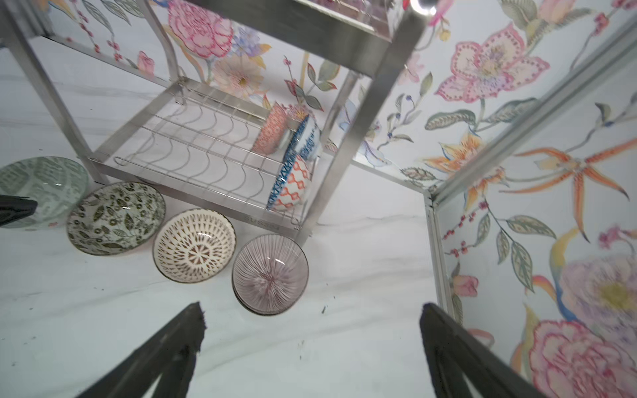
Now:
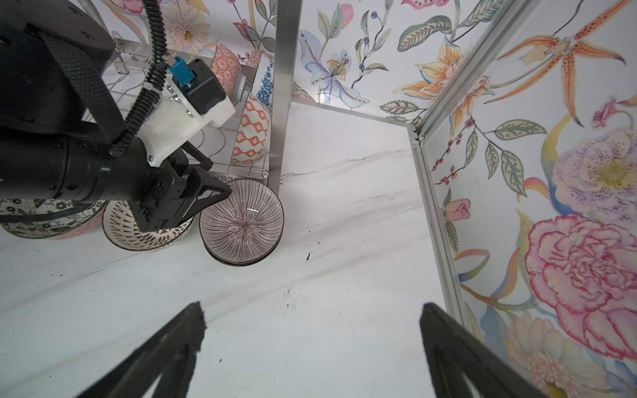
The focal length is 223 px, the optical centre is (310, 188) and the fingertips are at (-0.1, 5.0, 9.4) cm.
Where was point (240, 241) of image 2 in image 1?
[264, 294]
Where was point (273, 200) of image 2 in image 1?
[300, 260]
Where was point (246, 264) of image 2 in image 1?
[266, 315]
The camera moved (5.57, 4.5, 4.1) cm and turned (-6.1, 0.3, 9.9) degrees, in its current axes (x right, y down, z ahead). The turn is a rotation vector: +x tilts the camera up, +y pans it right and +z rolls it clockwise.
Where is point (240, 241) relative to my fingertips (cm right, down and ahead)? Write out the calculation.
Same point in image 1: (264, 294)
Lens distortion: small
Corrected for the turn = (264, 294) rotated by (6.1, -0.3, -9.9) degrees = (281, 272)
Parallax in x = 281 - 240 = 41 px
Pixels from centre = 281 - 310 = -29 px
Depth = (focal length × move right - pixels from centre × move ahead) / parallax = (223 × 5.57 - (-29) × 4.1) / 41 = (1242.11 - (-118.9)) / 41 = 1361.01 / 41 = 33.2 cm
Right of the camera ≈ -10.4 cm
Down from the camera ≈ 7.5 cm
Offset = (right, down, depth) - fingertips = (-10.4, 7.5, 33.2) - (-0.1, 5.0, 9.4) = (-10.3, 2.5, 23.8) cm
Between the fingers? no
